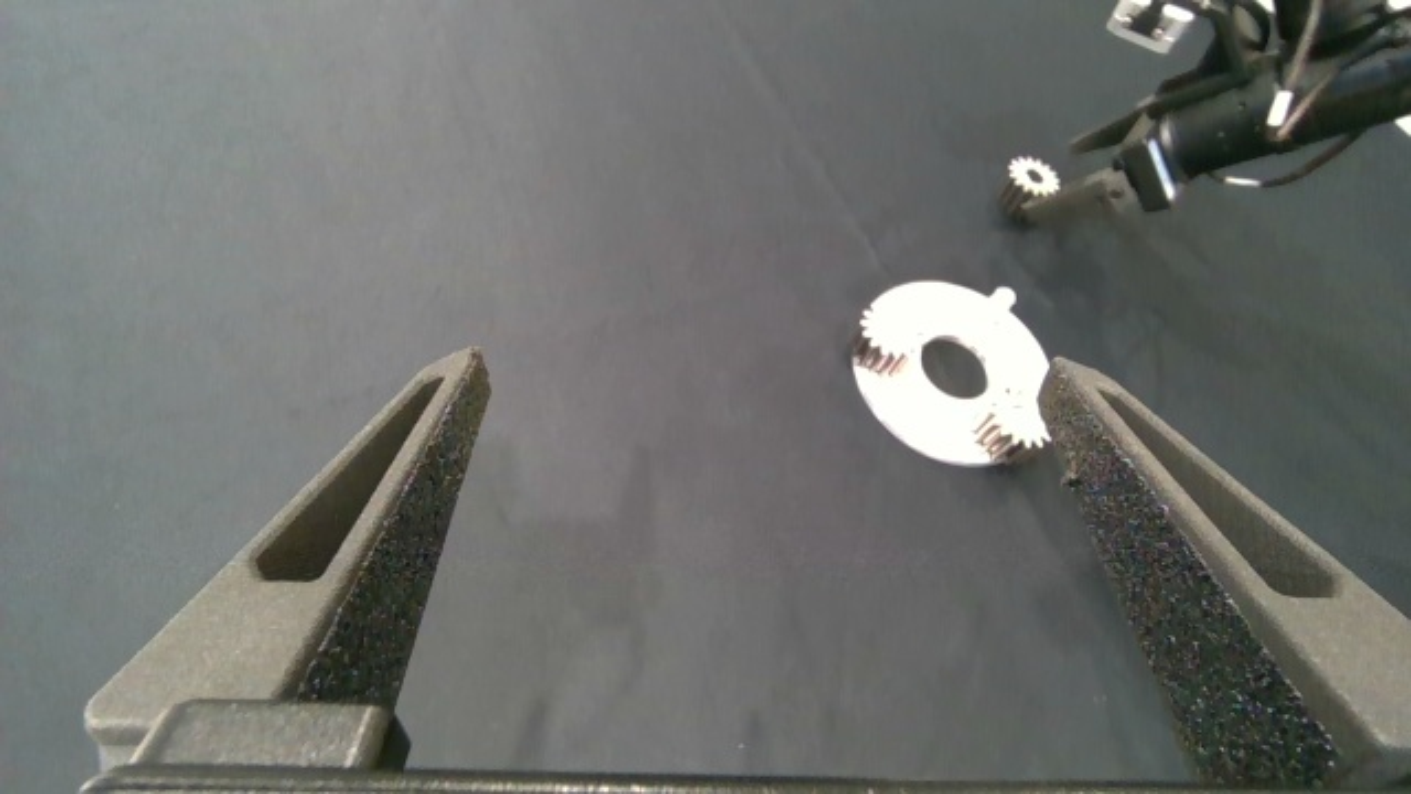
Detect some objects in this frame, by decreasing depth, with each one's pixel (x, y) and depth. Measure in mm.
- white gear: [1028, 177], 566 mm
- white gear: [885, 345], 457 mm
- white gear: [1013, 433], 452 mm

